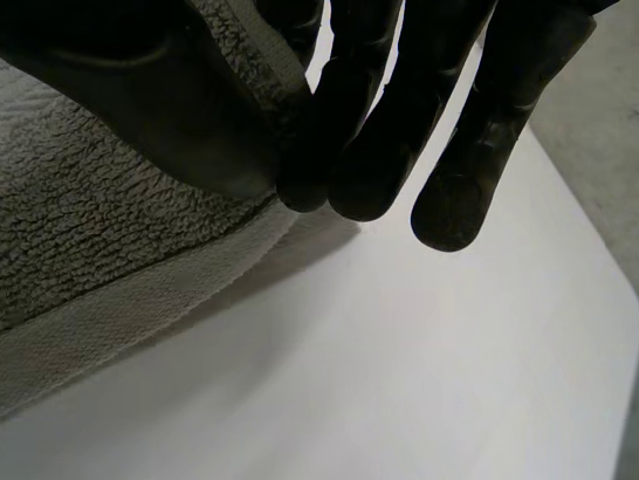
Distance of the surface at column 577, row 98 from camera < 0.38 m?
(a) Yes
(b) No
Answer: b
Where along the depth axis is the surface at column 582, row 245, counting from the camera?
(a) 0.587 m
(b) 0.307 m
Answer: a
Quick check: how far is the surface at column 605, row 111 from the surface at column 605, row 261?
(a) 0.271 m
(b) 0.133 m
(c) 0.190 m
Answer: c
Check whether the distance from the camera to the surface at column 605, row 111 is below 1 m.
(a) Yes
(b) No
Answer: a
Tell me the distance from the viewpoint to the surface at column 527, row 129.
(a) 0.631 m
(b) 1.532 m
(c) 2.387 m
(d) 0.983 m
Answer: a
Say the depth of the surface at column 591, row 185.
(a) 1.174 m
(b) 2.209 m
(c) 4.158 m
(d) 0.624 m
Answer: d
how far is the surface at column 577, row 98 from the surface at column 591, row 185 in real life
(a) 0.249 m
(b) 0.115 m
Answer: b
